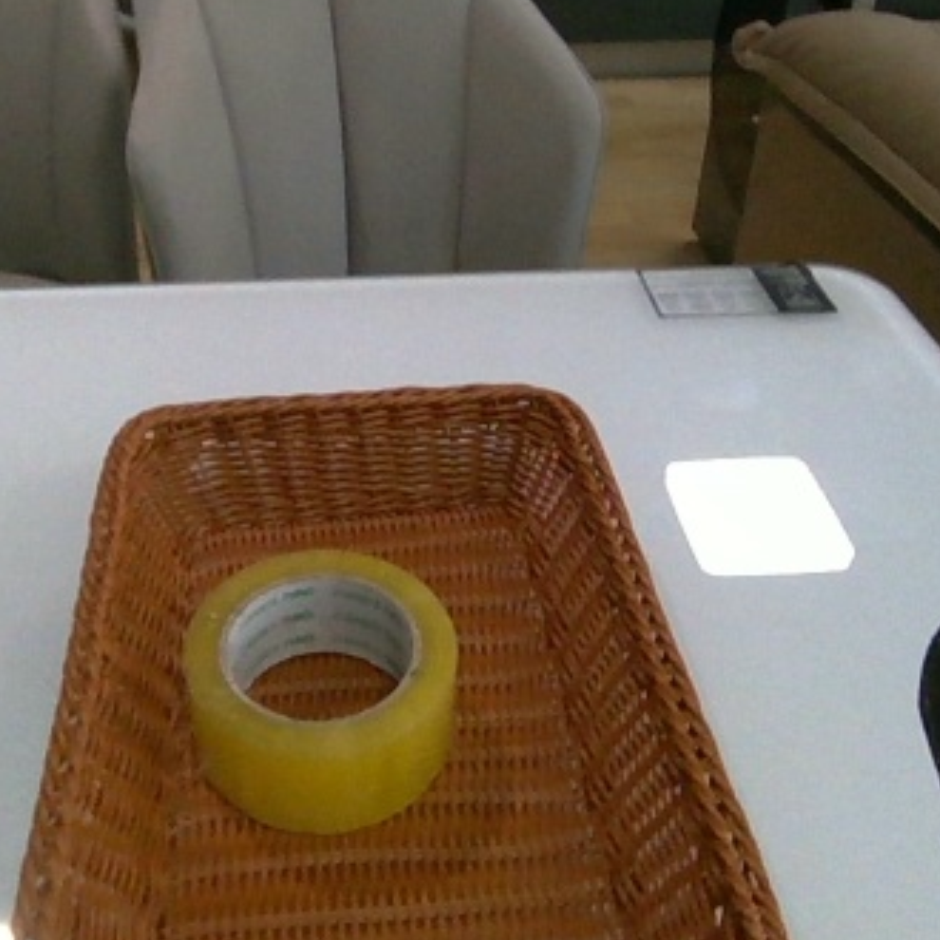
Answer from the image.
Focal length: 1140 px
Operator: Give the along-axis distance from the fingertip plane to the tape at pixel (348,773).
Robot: Only counting the approach direction, the tape at pixel (348,773) is forward of the fingertip plane by 22.4 cm.
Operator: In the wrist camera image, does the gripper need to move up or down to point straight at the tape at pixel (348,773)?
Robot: In the camera picture, the jaws need to travel toward the tape at pixel (348,773) by going down.
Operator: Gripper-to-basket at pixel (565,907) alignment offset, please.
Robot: The horizontal and vertical correction to target the basket at pixel (565,907) is 6.9 cm to the right and 31.1 cm down.
